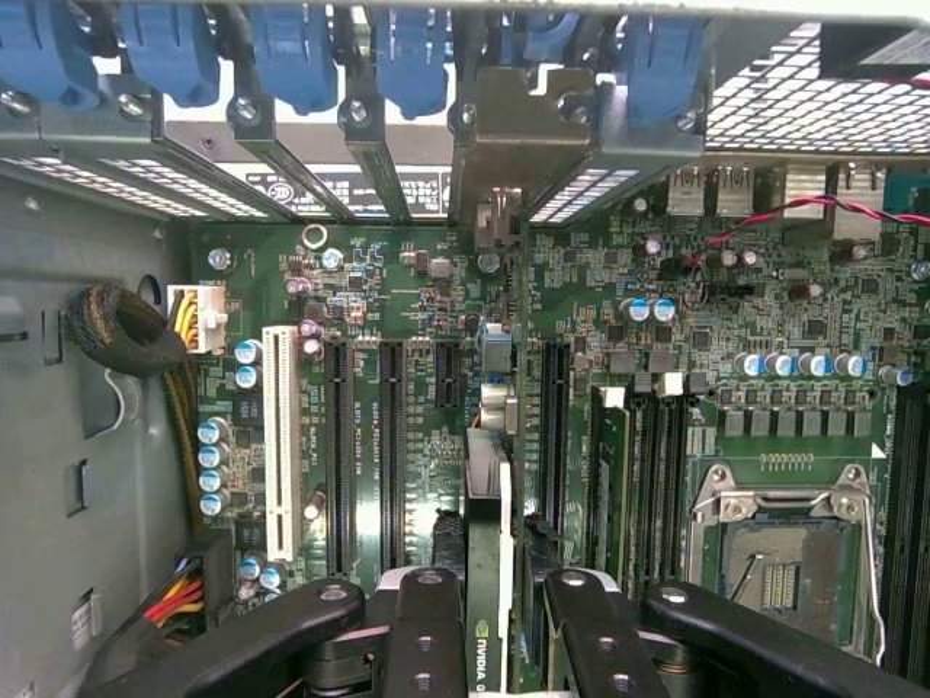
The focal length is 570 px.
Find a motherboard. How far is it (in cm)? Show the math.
Location: (692, 415)
Opposite edges: (199, 401), (894, 441)
Size in pixels = √((894 − 199)² + (441 − 401)²) = 696 px
Actual size ≈ 27.4 cm
Distance from the camera = focal length × actual size ÷ size in pixels = 570 × 27.4 ÷ 696 = 22.4 cm
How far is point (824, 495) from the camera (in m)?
0.228
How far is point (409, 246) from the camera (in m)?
0.214
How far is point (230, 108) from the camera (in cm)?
10.3
